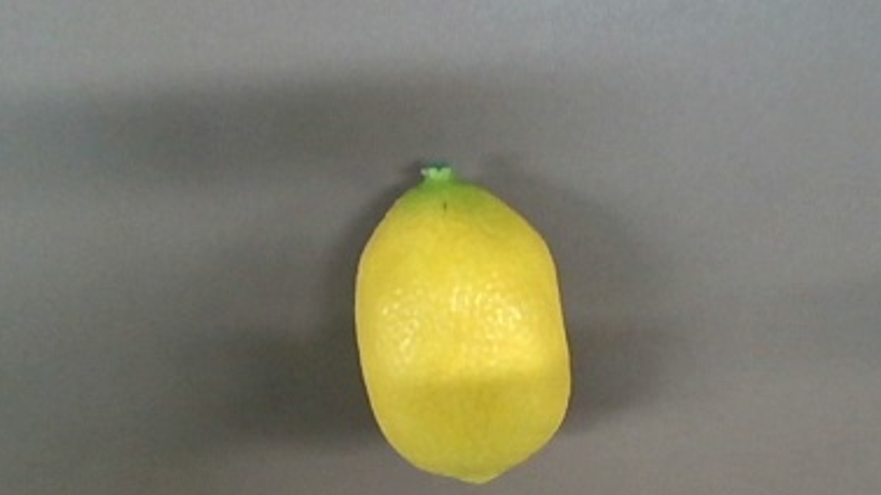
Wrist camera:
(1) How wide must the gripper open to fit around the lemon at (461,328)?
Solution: 6 centimetres.
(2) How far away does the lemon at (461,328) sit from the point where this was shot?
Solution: 24 centimetres.
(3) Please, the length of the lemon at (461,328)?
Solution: 9 centimetres.
